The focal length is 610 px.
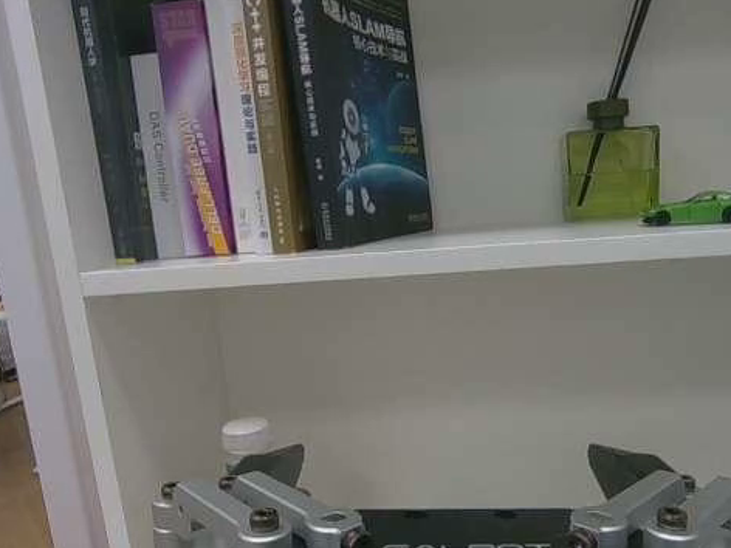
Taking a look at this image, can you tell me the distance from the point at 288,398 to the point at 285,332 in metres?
0.081

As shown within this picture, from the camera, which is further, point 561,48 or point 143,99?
point 561,48

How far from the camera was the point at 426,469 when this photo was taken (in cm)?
70.9

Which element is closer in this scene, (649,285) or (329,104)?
(329,104)

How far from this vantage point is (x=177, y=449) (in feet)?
1.965

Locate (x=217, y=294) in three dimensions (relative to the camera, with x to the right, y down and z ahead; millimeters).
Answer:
(-159, 24, 676)

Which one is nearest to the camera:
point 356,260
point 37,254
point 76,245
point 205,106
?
point 356,260

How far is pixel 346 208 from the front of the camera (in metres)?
0.503

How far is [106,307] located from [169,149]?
0.459 feet

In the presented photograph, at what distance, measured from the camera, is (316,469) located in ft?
2.299

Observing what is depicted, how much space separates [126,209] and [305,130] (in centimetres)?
16.8

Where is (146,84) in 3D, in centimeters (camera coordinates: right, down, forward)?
(-17.9, -15.5, 52.8)

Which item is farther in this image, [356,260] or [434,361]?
[434,361]

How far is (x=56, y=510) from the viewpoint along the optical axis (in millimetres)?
687

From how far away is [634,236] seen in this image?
0.419 meters

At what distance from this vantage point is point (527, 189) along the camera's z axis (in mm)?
649

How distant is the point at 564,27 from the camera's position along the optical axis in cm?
62.2

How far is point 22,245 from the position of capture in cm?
74.5

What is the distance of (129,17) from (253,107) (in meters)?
0.147

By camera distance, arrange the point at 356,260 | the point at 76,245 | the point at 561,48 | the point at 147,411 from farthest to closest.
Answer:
the point at 561,48 → the point at 147,411 → the point at 76,245 → the point at 356,260

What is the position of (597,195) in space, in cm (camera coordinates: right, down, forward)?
(23.4, -7.9, 60.6)

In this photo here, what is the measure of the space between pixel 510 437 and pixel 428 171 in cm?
31.8

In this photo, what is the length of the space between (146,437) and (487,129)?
450 millimetres
